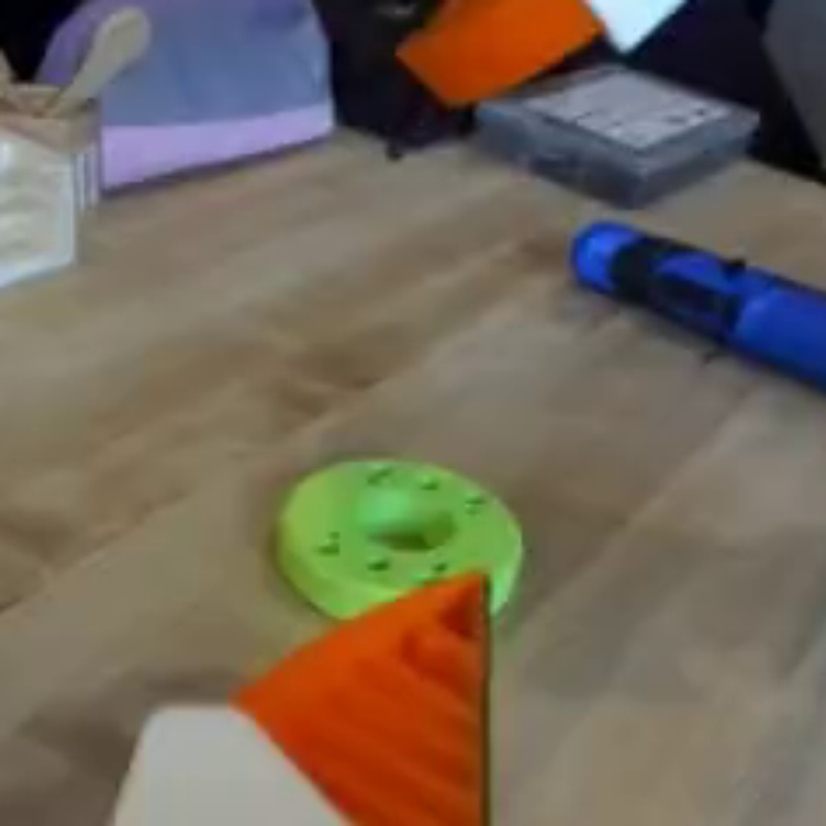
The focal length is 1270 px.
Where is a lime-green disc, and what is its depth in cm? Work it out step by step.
Location: (390, 523)
Endpoints: (277, 540), (519, 535)
Size in pixels = sqrt((519 - 277)**2 + (540 - 535)**2) = 242 px
Physical size ~ 8.8 cm
Distance from the camera = focal length * physical size / size in pixels = 1270 * 8.8 / 242 = 46.2 cm
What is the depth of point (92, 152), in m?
0.661
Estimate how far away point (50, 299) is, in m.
0.597
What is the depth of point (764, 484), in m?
0.571
